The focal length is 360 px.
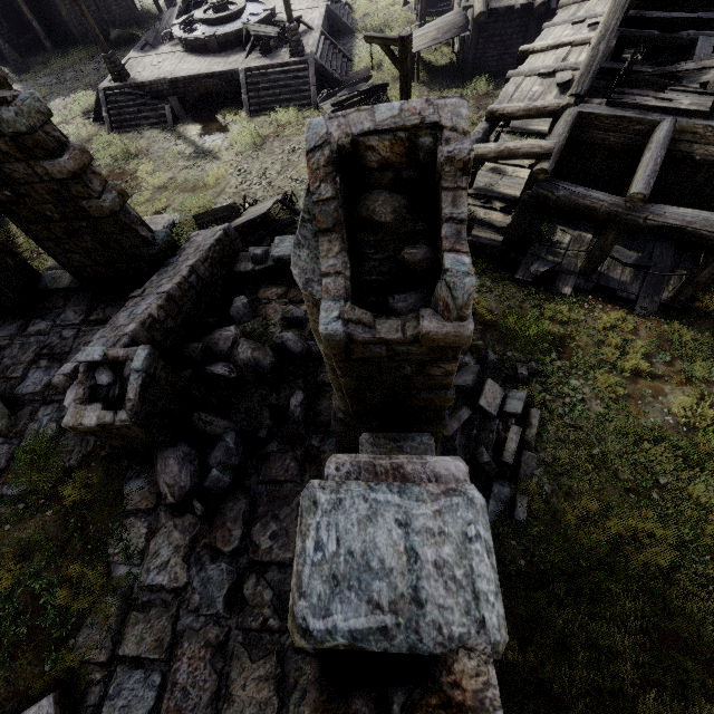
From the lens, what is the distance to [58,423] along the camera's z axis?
8.14 meters

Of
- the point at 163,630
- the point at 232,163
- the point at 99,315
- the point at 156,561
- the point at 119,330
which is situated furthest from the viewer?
the point at 232,163

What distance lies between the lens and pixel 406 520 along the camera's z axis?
5.38 ft

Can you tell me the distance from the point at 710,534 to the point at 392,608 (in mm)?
7928

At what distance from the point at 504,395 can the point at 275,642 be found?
21.1ft

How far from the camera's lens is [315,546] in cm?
163

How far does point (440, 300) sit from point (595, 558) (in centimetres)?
573

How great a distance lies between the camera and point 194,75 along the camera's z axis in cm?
1872

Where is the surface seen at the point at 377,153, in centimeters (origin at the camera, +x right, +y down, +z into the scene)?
(17, -165, 290)

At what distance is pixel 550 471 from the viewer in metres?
7.14

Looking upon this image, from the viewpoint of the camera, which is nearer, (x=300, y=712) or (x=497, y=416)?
(x=300, y=712)

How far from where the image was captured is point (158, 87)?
758 inches

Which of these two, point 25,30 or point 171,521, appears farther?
point 25,30

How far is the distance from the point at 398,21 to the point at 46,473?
101 ft

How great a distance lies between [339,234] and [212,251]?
7211mm

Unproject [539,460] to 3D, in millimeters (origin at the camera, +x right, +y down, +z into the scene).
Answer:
(3726, 2108, 7293)

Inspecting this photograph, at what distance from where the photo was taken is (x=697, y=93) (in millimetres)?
8812

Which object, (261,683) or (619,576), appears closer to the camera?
(261,683)

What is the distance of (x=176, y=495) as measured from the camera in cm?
678

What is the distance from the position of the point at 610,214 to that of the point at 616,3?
5.61 meters

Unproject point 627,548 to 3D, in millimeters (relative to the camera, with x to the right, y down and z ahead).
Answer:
(4535, 3207, 5984)

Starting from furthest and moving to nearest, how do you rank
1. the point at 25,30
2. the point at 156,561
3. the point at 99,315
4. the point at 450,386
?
the point at 25,30, the point at 99,315, the point at 156,561, the point at 450,386

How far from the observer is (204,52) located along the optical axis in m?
20.4
